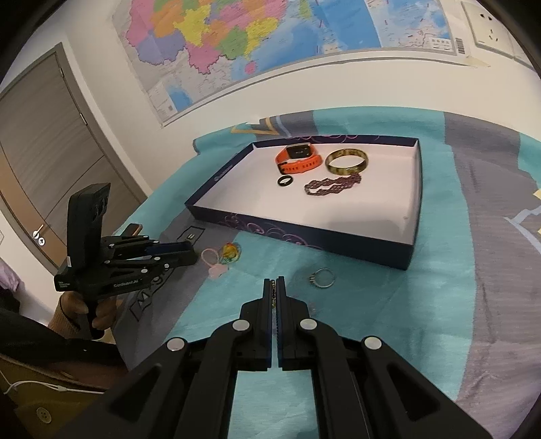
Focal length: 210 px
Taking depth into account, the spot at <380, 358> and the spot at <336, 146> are 0.295 meters apart.
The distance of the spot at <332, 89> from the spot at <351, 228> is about 0.297 meters.
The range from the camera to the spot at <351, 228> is 0.190 meters.
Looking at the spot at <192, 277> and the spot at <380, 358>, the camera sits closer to the spot at <380, 358>.
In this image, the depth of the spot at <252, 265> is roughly 0.207 meters.
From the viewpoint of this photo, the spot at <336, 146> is 0.284 meters away.
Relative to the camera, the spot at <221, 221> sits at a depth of 0.260 meters.
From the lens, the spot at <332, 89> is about 0.310 meters away.
